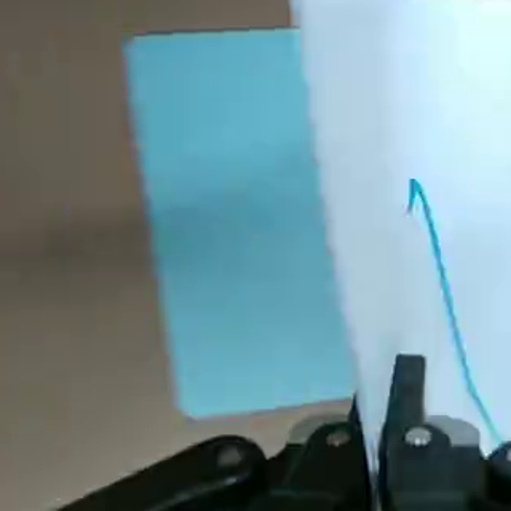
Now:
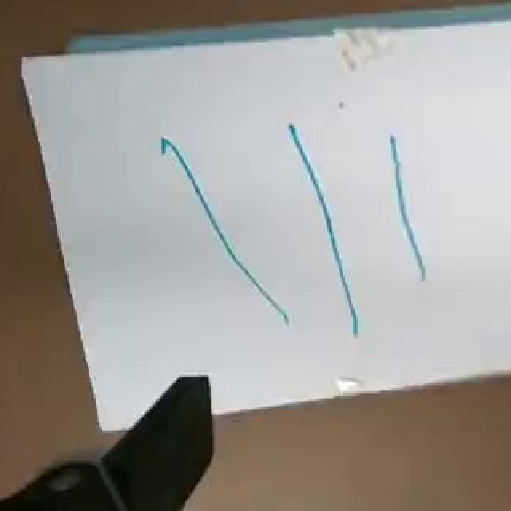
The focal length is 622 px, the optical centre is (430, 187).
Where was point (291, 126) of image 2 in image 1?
hidden
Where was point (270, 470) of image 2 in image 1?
hidden
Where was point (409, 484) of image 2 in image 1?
hidden
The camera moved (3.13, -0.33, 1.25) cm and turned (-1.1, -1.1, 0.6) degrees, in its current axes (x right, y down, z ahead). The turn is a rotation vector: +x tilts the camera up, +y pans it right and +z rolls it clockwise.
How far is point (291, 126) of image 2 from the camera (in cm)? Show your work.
In image 1: hidden, so can't triangulate
Estimated depth ≈ 33.9 cm
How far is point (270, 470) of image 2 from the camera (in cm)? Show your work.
In image 1: hidden, so can't triangulate
Estimated depth ≈ 37.8 cm
